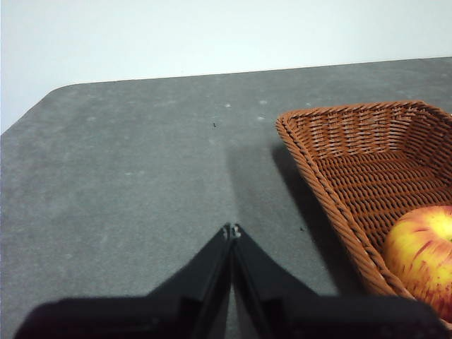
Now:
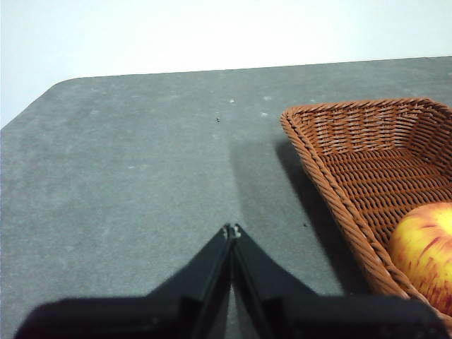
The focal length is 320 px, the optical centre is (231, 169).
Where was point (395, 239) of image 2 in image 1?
[388, 243]
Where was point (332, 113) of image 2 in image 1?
[327, 117]
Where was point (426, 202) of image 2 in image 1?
[420, 204]
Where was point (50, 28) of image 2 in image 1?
[46, 35]
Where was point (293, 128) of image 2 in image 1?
[288, 133]
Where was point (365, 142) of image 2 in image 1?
[360, 145]
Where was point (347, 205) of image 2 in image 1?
[341, 210]
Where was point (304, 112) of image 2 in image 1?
[299, 117]
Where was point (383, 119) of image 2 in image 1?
[378, 122]
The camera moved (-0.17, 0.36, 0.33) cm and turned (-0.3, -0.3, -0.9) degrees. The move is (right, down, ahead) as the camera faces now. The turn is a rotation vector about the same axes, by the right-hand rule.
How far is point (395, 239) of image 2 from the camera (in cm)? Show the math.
Match in image 1: (388, 243)
Lens distortion: small
With the camera's turn undone = (388, 243) rotated by (0.3, 0.3, 0.9) degrees = (389, 244)
Parallax in x = 389 - 395 = -6 px, too small to triangulate
Depth by eye ~ 20.3 cm
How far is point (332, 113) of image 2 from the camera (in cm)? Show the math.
Match in image 1: (327, 117)
Lens distortion: small
With the camera's turn undone = (327, 117) rotated by (0.3, 0.3, 0.9) degrees = (330, 117)
Parallax in y = 117 - 113 = 4 px, too small to triangulate
Depth by eye ~ 37.7 cm
